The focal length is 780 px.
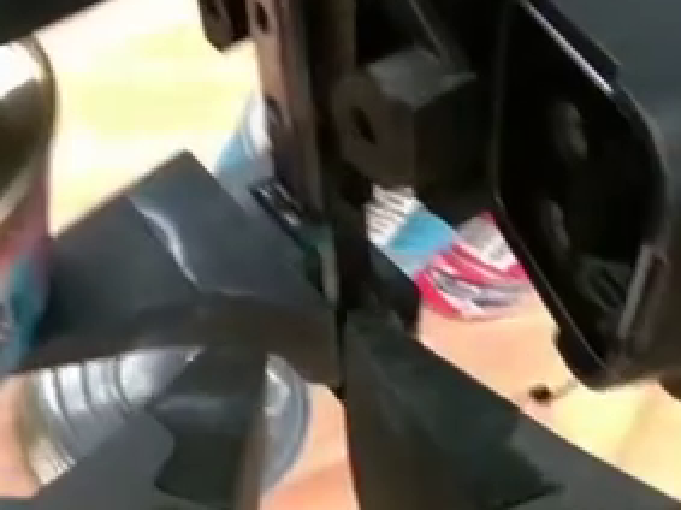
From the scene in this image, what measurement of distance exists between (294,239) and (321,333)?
22 mm

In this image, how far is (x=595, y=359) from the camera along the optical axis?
127mm

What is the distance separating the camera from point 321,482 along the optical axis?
314 mm

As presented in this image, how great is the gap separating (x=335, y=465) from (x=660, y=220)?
0.213m

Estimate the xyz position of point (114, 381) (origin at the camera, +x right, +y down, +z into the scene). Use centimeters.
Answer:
(-6.4, 3.6, 21.5)

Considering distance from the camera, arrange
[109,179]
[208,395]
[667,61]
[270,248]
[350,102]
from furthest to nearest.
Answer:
[109,179] > [270,248] > [350,102] > [667,61] > [208,395]

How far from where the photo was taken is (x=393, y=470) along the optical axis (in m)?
0.083

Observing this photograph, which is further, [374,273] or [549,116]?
[374,273]

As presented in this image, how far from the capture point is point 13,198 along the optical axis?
10.7cm

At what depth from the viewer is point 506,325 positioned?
1.204ft

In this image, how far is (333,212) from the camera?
0.534ft

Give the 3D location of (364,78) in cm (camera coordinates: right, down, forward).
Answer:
(0.4, -3.0, 13.2)

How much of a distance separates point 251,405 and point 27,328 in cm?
7.4

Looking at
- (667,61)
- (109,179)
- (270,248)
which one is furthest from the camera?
(109,179)

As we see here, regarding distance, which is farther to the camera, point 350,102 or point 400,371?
point 350,102

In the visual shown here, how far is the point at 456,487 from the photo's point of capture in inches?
2.65

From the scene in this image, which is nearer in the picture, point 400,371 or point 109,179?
point 400,371

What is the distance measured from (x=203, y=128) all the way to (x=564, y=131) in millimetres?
284

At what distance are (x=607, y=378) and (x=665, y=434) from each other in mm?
355

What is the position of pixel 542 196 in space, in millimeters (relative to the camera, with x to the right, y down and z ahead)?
(32, -10, 133)

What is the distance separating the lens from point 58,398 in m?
0.208

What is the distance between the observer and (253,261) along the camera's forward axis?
163 mm

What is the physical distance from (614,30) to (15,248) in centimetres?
9.3
